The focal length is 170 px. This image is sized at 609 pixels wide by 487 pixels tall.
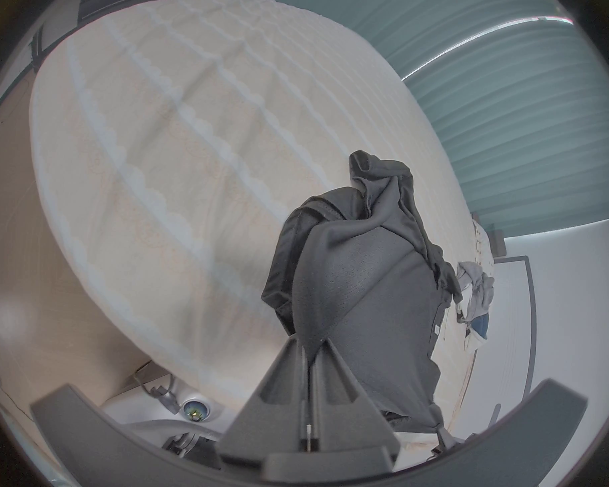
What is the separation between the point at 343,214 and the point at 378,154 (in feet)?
0.632

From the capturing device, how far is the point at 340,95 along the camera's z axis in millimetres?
257

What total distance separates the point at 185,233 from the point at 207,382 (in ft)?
0.400

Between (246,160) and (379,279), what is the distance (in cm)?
20.5

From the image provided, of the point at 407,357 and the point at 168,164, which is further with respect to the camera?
the point at 407,357

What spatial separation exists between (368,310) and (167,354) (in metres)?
0.212

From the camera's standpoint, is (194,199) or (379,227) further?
(379,227)

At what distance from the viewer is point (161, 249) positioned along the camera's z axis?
0.345ft

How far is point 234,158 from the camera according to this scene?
14.4cm

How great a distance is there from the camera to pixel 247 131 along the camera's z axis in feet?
0.503

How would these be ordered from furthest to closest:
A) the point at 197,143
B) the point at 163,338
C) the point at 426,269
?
the point at 426,269
the point at 197,143
the point at 163,338

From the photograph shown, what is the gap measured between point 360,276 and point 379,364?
14.2 cm

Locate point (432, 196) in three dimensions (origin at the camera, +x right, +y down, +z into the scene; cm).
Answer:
(37.6, -14.0, 42.8)

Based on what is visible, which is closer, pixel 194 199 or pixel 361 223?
pixel 194 199

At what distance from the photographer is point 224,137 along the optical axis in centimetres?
14.0

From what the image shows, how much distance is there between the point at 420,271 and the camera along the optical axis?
0.291 m

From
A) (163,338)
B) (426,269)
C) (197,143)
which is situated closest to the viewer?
(163,338)

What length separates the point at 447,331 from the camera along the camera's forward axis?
1.274 feet

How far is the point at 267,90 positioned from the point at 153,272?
23.5cm

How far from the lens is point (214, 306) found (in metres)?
0.119

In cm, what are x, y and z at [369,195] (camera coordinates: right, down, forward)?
(8.2, -6.1, 20.8)

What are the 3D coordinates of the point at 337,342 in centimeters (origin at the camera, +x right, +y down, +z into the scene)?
(3.4, 10.5, 16.6)

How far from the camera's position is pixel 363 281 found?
18.7 cm
